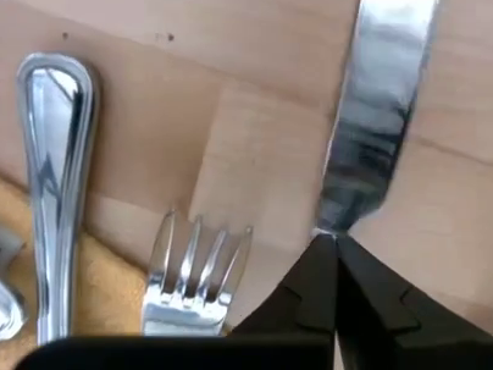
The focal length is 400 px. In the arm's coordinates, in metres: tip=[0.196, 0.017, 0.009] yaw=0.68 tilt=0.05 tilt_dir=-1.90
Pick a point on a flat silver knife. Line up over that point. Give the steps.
Flat silver knife: pixel (380, 87)
Where the gripper would land: (335, 217)
Gap right in the picture ≈ 0.011 m
Gap up in the picture ≈ 0.041 m
Picture right, in the arm's axes = (cos(yaw), sin(yaw)) = (cos(0.68), sin(0.68)) = (0.778, 0.629)
Picture up, in the arm's axes = (-sin(yaw), cos(yaw)) = (-0.629, 0.778)
Move = gap right · picture right + gap up · picture up = 0.011 · (0.778, 0.629) + 0.041 · (-0.629, 0.778) = (-0.017, 0.039) m
Target = tip + move = (0.196, 0.017) + (-0.017, 0.039) = (0.179, 0.056) m
Distance to move = √((-0.017)² + 0.039²) = 0.043 m
Lined up before moving (within 0.02 m)? 0.043 ≥ 0.02, so no
